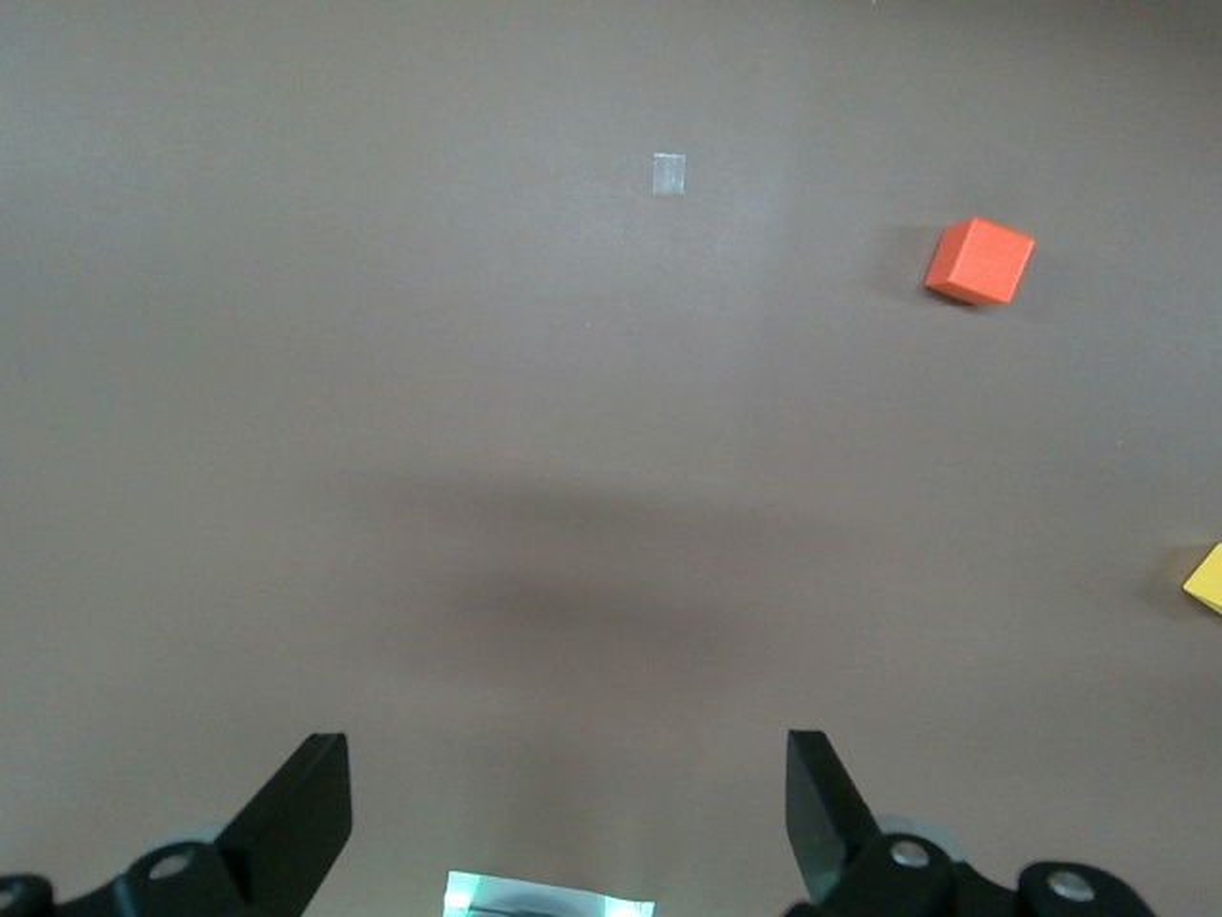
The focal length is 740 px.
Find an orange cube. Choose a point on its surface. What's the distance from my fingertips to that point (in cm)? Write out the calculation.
Where the fingertips would meet: pixel (570, 746), depth ~ 16.4 cm
Orange cube: pixel (982, 256), depth ~ 53.2 cm
Forward = object depth - fingertip depth = 53.2 - 16.4 = 36.8 cm
Right of the fingertips ~ 27.5 cm
Down from the fingertips ~ -21.4 cm
Total distance = sqrt(forward**2 + right**2 + down**2) = sqrt(36.8**2 + 27.5**2 + (-21.4)**2) = 50.7 cm
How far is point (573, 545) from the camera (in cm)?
62.9
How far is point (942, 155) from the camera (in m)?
0.563
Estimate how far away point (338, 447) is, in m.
0.617
